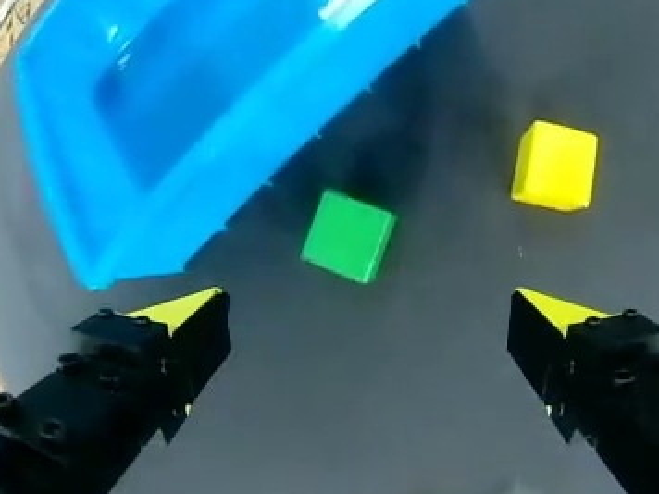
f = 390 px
So how far away from us is the point at (x=474, y=247) in this picture?

Looks like 16.8 centimeters.

What's the range from the camera to the point at (x=330, y=93)?

That's 15.9 centimeters.

Give me the depth of the point at (x=563, y=454).

It's roughly 15.5 centimeters from the lens.

Estimate depth: the point at (x=243, y=10).

Estimated at 19.9 centimeters.

What distance is the point at (x=198, y=102) from the camera at?

Roughly 20.5 centimeters from the viewpoint.

What's the depth of the point at (x=445, y=441) in this frame?

It's roughly 17.2 centimeters from the lens.

I'm wondering how far the point at (x=445, y=441) is from the point at (x=243, y=10).

It's about 26.2 centimeters.

What is the depth value of the point at (x=548, y=86)?

Estimated at 15.5 centimeters.

